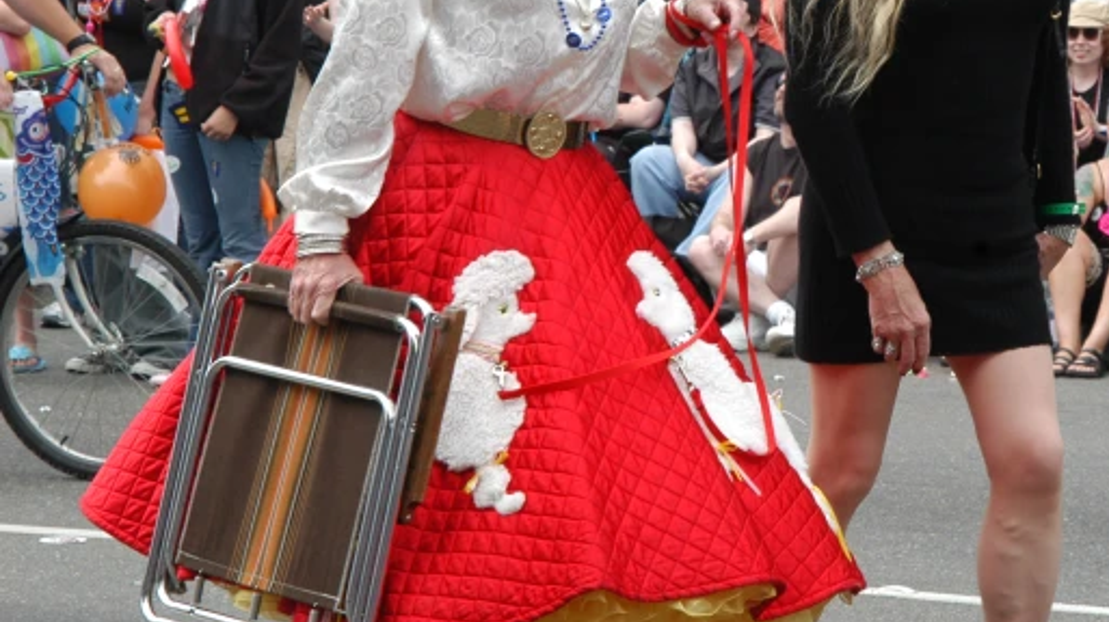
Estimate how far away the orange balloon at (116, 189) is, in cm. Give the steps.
Edges: (76, 184), (167, 184)
Actual size ≈ 29.3 cm
Size in pixels = 167 − 76 = 91 px
Focal length ≈ 2440 px
Depth = focal length × actual size / size in pixels = 2440 × 29.3 / 91 = 785.6 cm
